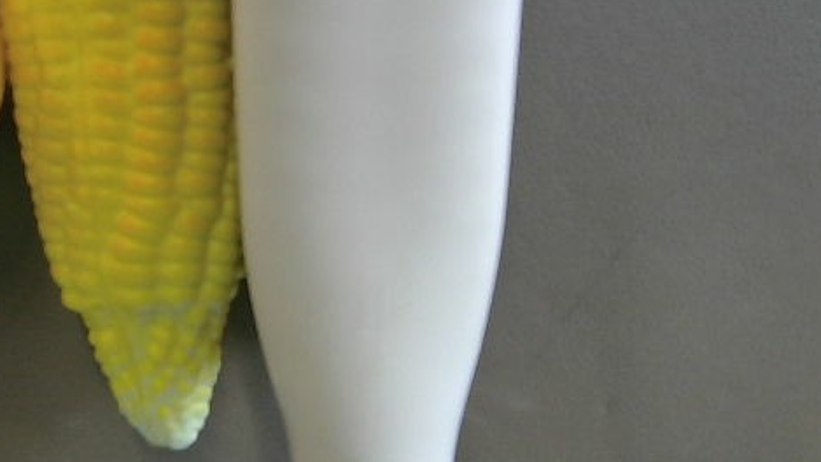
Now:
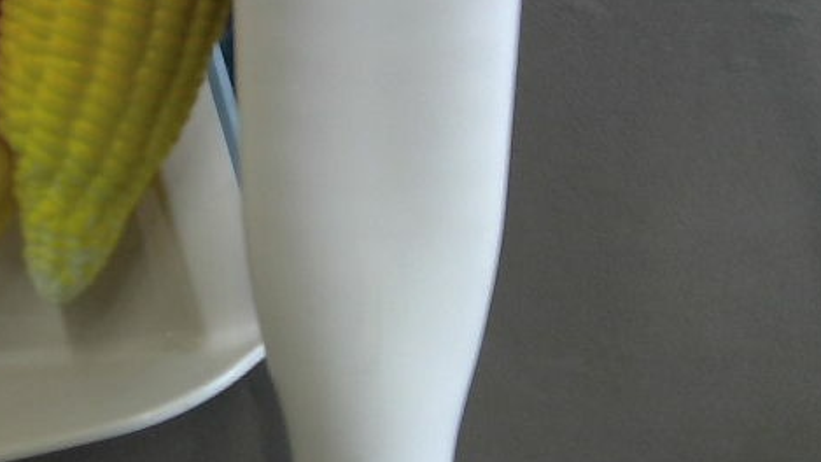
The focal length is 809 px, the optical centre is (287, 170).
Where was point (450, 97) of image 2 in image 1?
moved
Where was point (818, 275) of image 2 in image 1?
hidden
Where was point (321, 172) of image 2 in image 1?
moved
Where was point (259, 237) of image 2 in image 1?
moved
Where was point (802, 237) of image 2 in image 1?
hidden
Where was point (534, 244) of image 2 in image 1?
[78, 311]
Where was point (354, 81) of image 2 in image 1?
moved
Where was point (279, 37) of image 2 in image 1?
moved
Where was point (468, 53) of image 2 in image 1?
moved
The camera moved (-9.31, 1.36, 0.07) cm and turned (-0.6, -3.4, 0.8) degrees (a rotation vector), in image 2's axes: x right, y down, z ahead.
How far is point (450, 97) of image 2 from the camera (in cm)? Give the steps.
Same point in image 1: it moved, so can't triangulate
Depth: about 9.2 cm
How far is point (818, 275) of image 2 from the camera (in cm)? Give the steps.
Same point in image 1: hidden, so can't triangulate
Depth: about 17.6 cm
